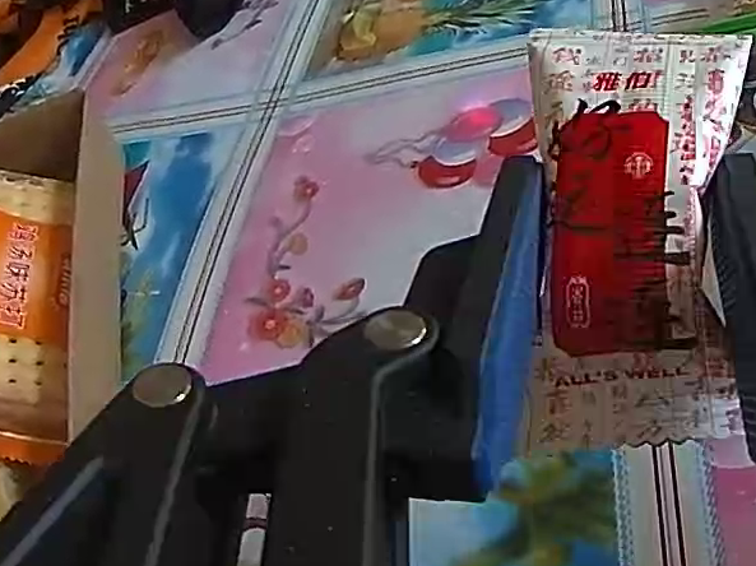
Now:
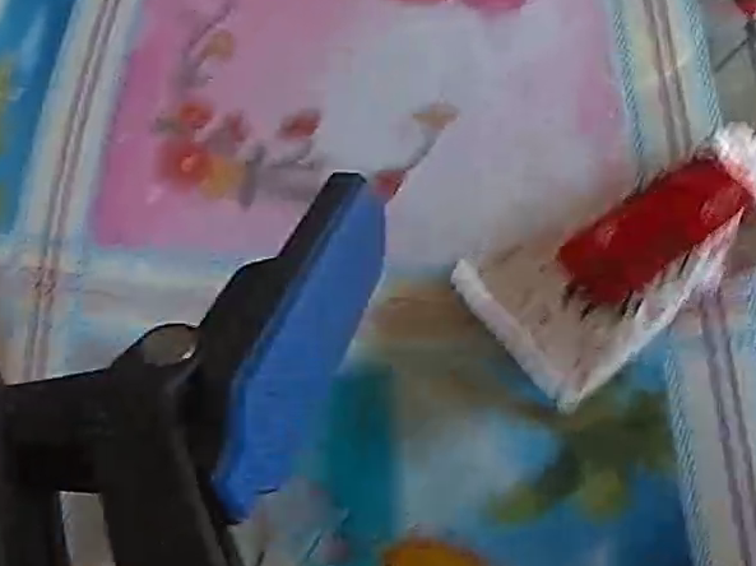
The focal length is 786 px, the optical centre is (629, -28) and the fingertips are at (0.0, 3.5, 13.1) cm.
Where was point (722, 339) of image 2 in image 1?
[668, 434]
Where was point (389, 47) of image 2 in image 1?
[419, 225]
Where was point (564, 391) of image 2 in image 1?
[522, 468]
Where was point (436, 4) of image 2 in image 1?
[456, 188]
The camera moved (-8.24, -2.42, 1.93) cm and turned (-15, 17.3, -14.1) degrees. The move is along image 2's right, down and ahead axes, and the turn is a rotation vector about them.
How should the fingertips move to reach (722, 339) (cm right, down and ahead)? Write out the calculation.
Same point in image 1: (668, 434)
Lens distortion: large, but it mostly cancels out here
Corrected for the turn = (668, 434) rotated by (15, -17.3, 14.1) degrees = (352, 173)
Disparity in x = 352 - 722 = -370 px
Pixels from centre = 352 - 629 = -277 px
Depth = (focal length * move right - pixels from centre * move ahead) / disparity = (786 * (-8.24) - (-277) * 1.93) / (-370) = (-6476.64 - (-534.61)) / (-370) = -5942.03 / (-370) = 16.1 cm
Right of the camera ~ 2.1 cm
Down from the camera ~ 8.2 cm
From the fingertips = (right, down, depth) - fingertips = (2.1, 8.2, 16.1) - (0.0, 3.5, 13.1) = (2.1, 4.7, 3.0) cm
Would closing now pinch that exact spot? no
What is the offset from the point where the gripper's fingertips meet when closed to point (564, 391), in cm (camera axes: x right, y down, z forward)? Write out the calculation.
Same point in image 1: (522, 468)
Lens distortion: too large to triangulate
Depth by eye ~ 14.1 cm
Right of the camera ~ -1.3 cm
Down from the camera ~ 8.4 cm
From the fingertips = (right, down, depth) - fingertips = (-1.3, 8.4, 14.1) - (0.0, 3.5, 13.1) = (-1.3, 4.9, 1.0) cm
Would closing now pinch that exact spot? no
